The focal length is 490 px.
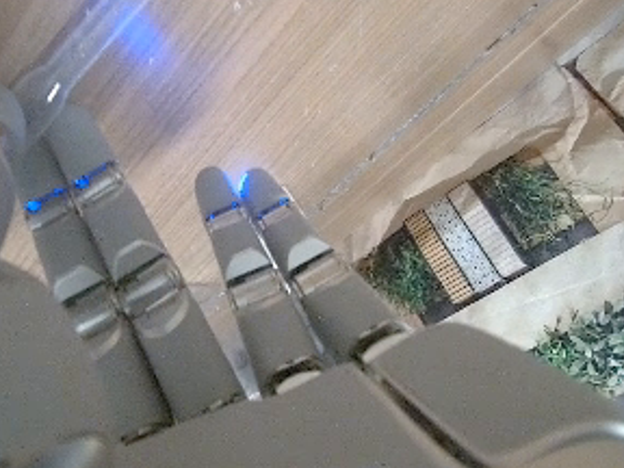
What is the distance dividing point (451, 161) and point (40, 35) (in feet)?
2.027

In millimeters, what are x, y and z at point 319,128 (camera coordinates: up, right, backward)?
(58, 1, -310)

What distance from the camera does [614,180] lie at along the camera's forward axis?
62.0 cm

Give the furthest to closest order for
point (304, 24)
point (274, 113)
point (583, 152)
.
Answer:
point (583, 152)
point (274, 113)
point (304, 24)

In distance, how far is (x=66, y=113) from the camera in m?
0.136

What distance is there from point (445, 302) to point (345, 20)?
497mm

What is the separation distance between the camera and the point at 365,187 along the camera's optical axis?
21.18 inches

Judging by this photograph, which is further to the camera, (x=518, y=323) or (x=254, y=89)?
(x=518, y=323)

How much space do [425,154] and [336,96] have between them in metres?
0.335

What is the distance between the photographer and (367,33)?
0.825 feet

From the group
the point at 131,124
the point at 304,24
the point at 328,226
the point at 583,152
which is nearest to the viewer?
the point at 131,124

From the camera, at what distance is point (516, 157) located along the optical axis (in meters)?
0.660

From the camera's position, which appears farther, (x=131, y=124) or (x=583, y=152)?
(x=583, y=152)

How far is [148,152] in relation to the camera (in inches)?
7.68

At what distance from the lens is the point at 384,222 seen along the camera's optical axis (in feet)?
2.320

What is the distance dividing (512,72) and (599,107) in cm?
14.9

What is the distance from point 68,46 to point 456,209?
1.963 feet

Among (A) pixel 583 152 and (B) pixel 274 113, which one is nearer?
(B) pixel 274 113

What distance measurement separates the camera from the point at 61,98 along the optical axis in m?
0.134

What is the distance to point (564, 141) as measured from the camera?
642mm

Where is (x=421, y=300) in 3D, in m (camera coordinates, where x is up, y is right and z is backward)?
(-0.083, 0.135, -0.678)

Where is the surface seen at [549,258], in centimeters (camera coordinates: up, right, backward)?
(-3.1, 26.5, -63.9)

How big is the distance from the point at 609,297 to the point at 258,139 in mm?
518
